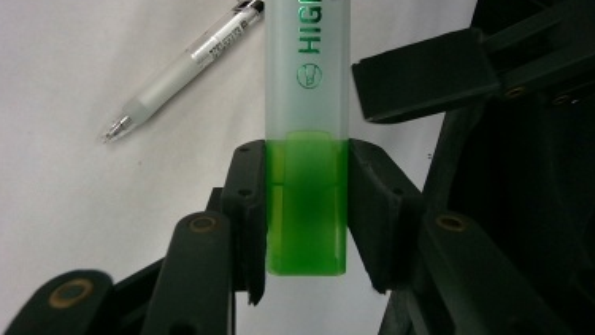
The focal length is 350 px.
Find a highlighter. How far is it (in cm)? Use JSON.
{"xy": [307, 13], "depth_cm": 8.4}
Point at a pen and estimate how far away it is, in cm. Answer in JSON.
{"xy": [168, 80], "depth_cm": 15.7}
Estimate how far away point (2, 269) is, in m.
0.149
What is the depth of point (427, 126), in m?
0.189
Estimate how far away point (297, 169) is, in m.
0.087
